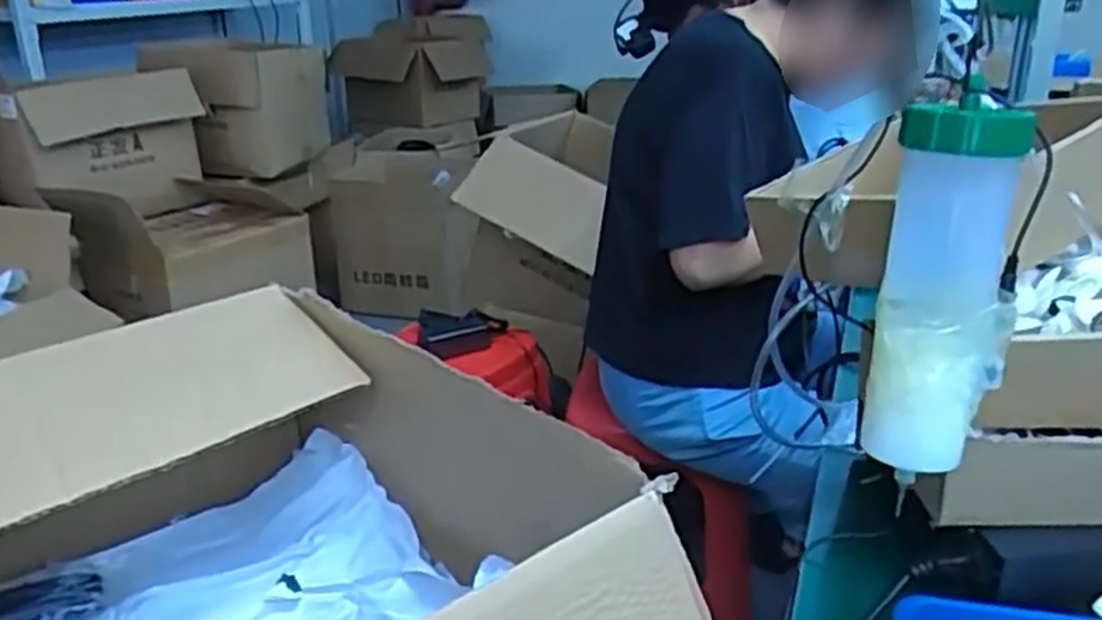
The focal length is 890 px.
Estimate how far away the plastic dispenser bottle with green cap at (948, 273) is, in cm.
47.1
